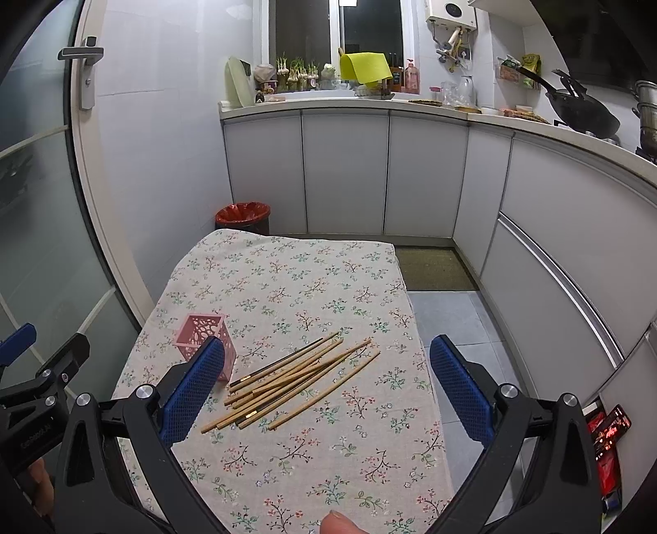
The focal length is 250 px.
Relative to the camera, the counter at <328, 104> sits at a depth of 0.94 meters.
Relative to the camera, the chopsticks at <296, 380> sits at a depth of 0.39 meters.
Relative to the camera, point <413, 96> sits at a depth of 1.30 meters.
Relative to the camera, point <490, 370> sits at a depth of 0.68 meters.
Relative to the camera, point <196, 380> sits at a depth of 0.08 meters.
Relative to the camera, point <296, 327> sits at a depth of 0.50 meters.
